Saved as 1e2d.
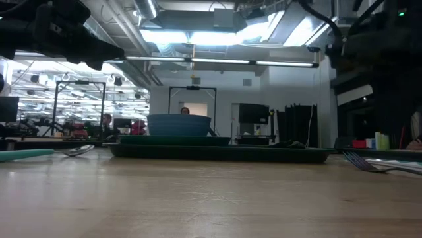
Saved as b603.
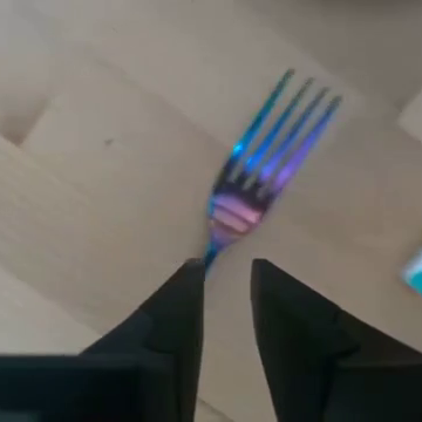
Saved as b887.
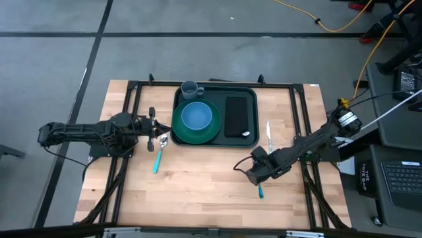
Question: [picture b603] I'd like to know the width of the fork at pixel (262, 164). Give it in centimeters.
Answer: Somewhere near 2.2 centimetres.

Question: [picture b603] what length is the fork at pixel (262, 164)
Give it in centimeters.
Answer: It comes to about 7.0 centimetres.

